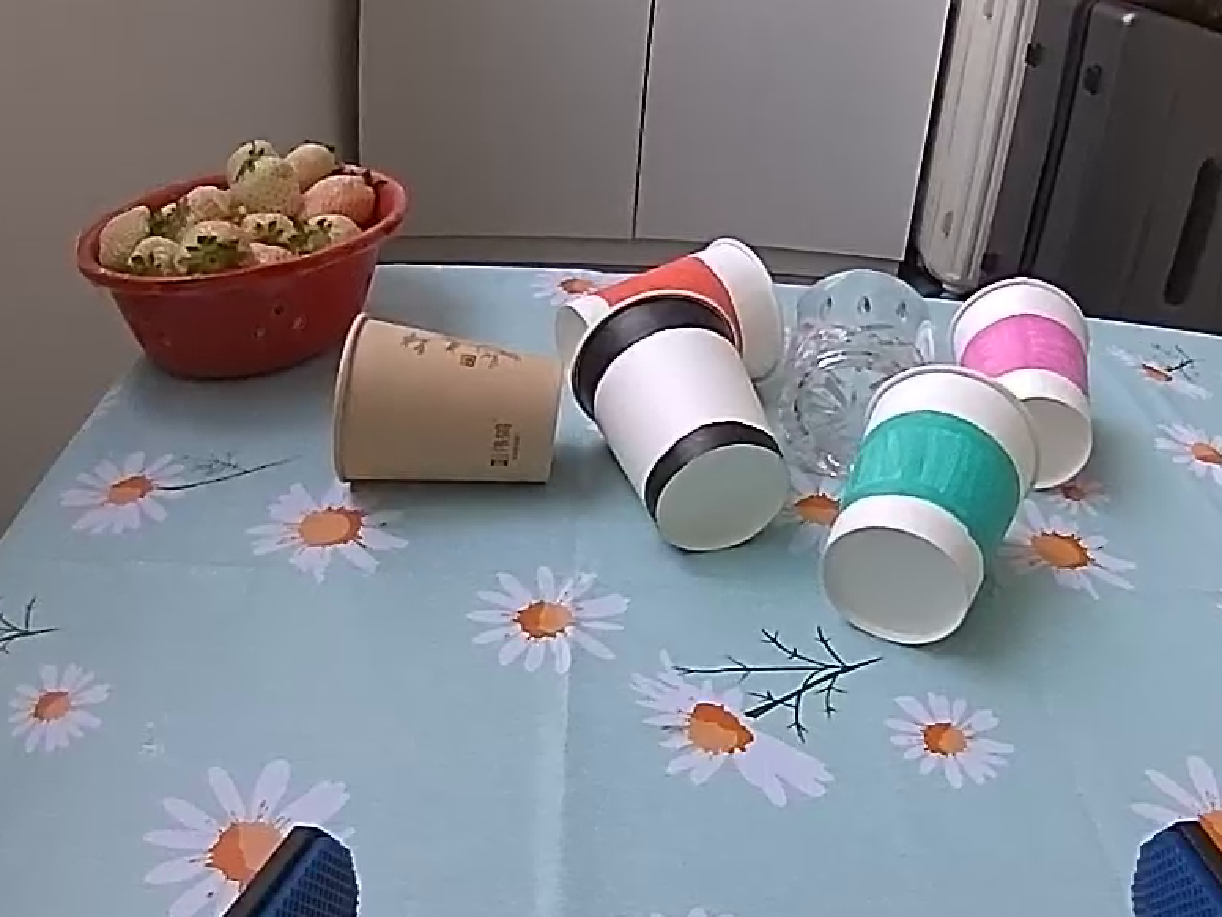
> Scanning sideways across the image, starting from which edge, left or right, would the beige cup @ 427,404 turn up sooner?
left
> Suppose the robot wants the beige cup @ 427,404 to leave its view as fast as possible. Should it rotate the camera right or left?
right
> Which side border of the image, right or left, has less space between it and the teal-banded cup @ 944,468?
right
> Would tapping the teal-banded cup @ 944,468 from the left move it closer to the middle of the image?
no
